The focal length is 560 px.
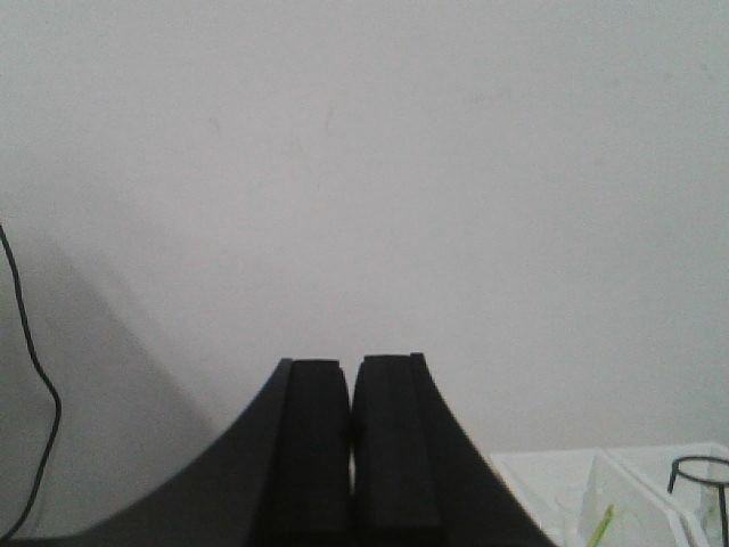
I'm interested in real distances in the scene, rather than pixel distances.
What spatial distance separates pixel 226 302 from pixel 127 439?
0.252 metres

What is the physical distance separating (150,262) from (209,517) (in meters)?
0.826

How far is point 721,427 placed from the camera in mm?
836

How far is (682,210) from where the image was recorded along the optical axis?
83.5 centimetres

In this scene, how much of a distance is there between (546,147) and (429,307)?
0.294m

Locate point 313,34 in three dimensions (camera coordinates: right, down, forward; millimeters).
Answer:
(-57, -322, 841)

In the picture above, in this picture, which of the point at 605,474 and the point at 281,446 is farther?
the point at 605,474

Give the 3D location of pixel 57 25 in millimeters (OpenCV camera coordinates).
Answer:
(-440, -336, 844)

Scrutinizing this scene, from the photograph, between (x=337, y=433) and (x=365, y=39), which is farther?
(x=365, y=39)

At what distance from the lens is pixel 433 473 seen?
0.079 m

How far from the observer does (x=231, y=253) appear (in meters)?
0.842

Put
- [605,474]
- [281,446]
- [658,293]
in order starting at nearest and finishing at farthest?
[281,446] → [605,474] → [658,293]

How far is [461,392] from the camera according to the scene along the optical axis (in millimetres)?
840

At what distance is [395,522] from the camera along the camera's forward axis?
2.76 inches

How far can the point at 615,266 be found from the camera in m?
0.836

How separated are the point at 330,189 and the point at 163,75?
0.303 metres

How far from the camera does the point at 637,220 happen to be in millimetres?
836

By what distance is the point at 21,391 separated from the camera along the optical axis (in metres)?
0.834

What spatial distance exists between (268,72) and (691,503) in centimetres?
78.2

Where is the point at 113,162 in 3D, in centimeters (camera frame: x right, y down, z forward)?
(-35.7, -13.1, 84.4)

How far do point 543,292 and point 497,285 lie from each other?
0.069 meters

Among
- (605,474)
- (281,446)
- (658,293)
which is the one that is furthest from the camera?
(658,293)
